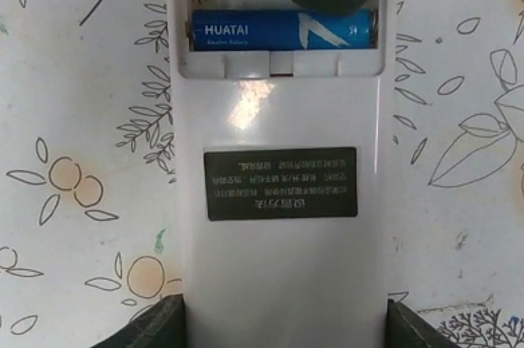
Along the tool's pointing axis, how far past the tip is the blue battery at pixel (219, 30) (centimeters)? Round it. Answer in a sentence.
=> The gripper's remaining advance to be level with the blue battery at pixel (219, 30) is 4 centimeters.
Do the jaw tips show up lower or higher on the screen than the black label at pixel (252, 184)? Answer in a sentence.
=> In the 2D image, the jaw tips appear lower than the black label at pixel (252, 184).
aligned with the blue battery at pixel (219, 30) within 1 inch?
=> No.
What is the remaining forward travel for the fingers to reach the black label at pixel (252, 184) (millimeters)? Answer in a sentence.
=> The gripper's remaining advance to be level with the black label at pixel (252, 184) is 12 millimeters.
